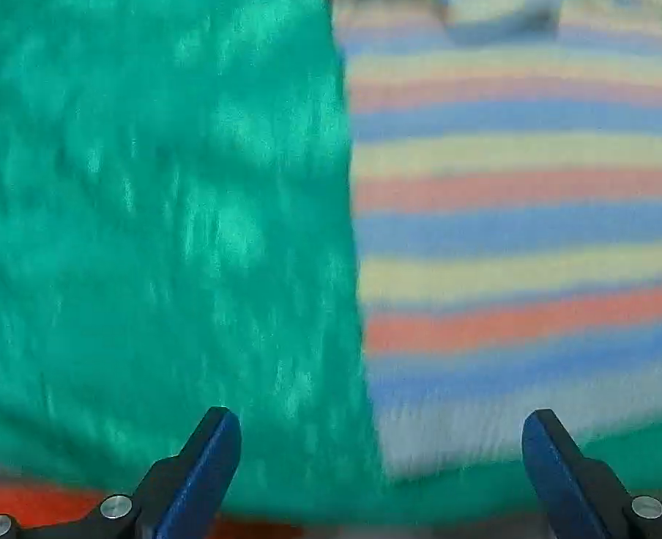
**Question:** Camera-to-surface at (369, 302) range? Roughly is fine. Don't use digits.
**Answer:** twenty-three centimetres

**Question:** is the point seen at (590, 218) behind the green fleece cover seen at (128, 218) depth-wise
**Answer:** no

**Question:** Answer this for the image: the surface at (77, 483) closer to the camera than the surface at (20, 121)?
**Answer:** yes

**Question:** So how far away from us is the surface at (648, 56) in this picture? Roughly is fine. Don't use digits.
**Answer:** twenty-seven centimetres

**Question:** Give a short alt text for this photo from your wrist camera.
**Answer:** Striped cloth on green fabric

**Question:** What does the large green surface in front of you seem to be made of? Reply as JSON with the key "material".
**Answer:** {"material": "fabric"}

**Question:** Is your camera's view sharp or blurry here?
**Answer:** Blurry

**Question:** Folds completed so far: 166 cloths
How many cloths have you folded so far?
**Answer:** 166 cloths

